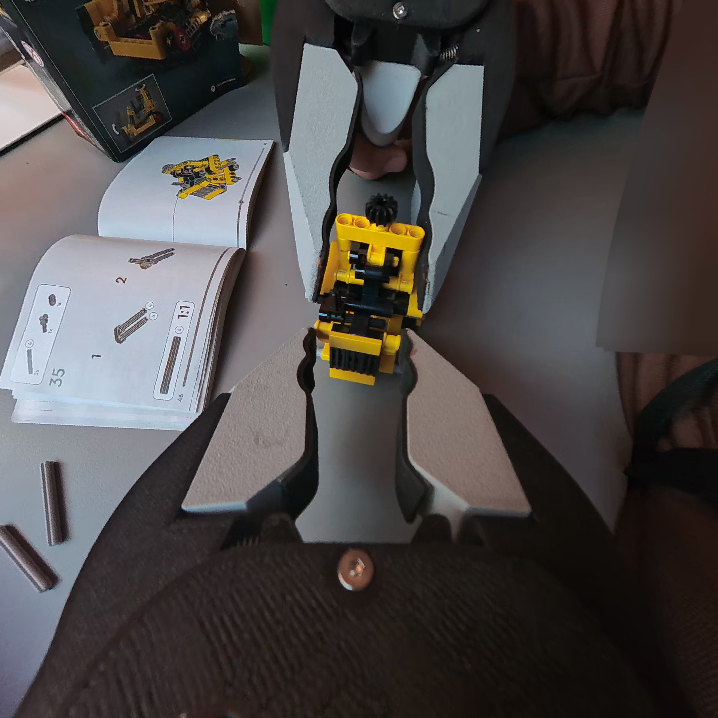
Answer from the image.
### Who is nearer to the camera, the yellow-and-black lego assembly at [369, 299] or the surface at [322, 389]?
The yellow-and-black lego assembly at [369, 299]

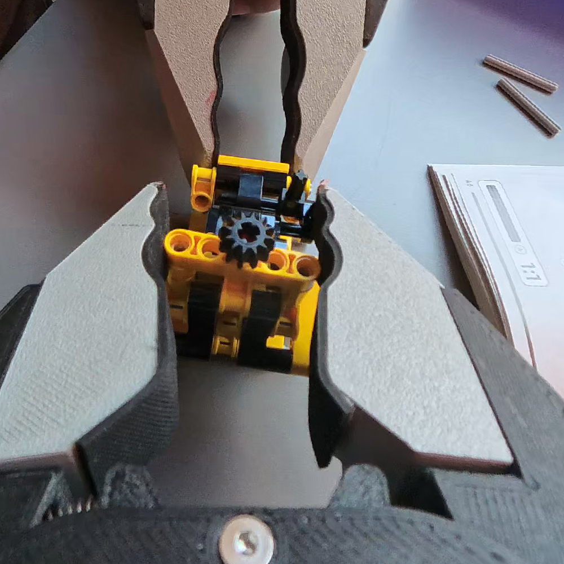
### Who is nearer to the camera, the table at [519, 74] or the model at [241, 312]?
The model

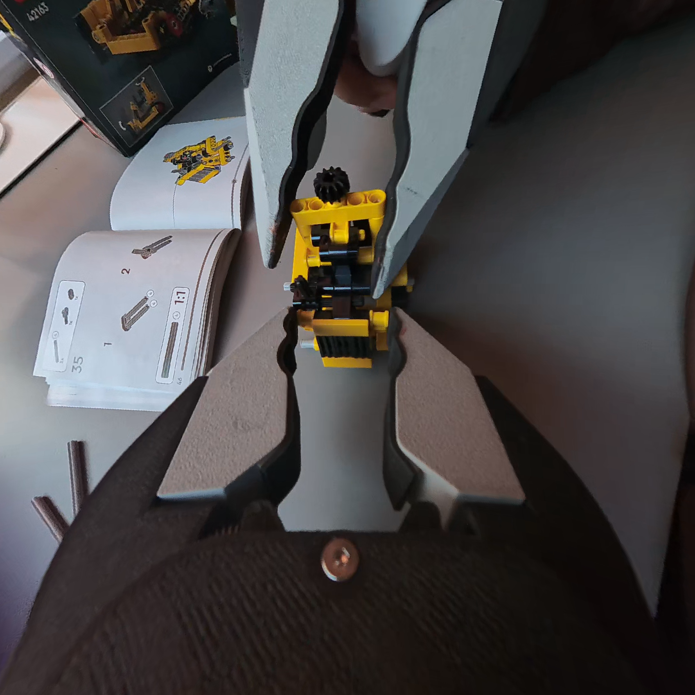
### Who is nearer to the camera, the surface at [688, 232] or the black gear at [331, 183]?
The black gear at [331, 183]

